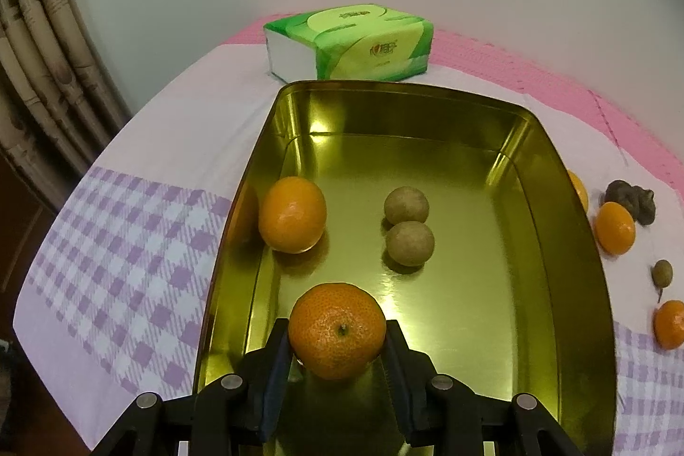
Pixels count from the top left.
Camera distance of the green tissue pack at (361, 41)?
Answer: 18.6cm
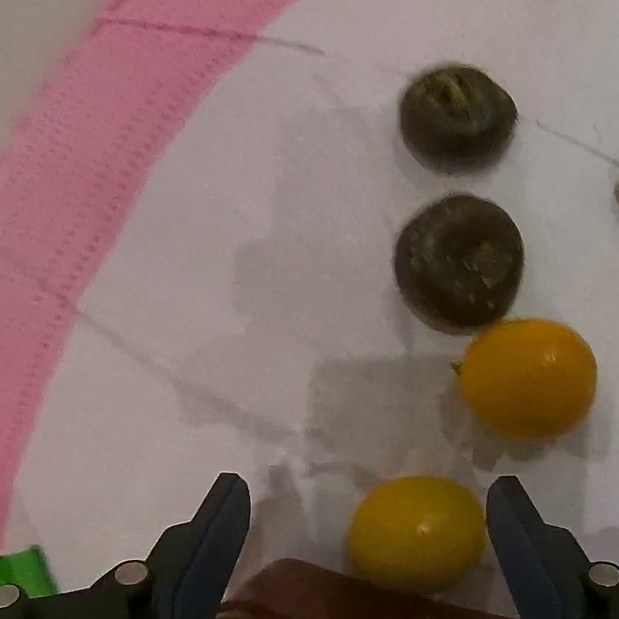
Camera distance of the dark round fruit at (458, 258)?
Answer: 12.9cm
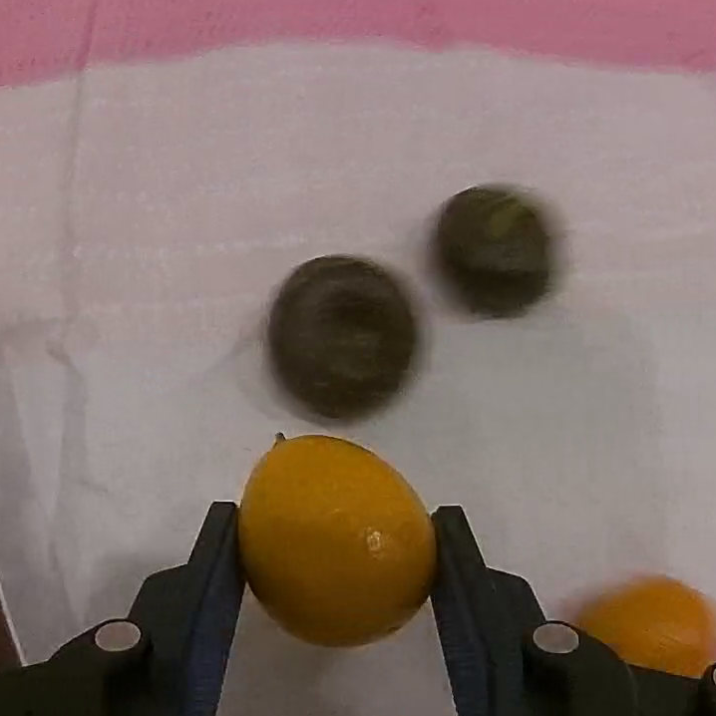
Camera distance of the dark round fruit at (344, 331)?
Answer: 15.1cm
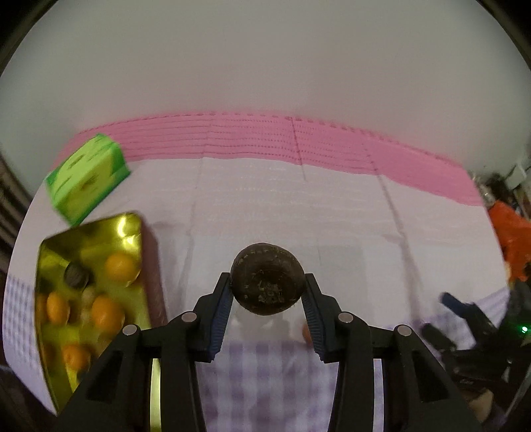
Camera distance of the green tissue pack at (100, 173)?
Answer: 21.2cm
